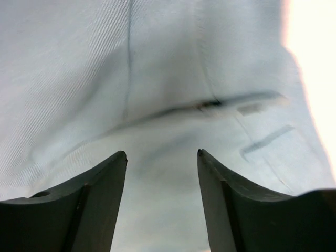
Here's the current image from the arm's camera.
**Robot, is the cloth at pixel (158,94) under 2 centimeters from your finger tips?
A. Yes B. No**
B. No

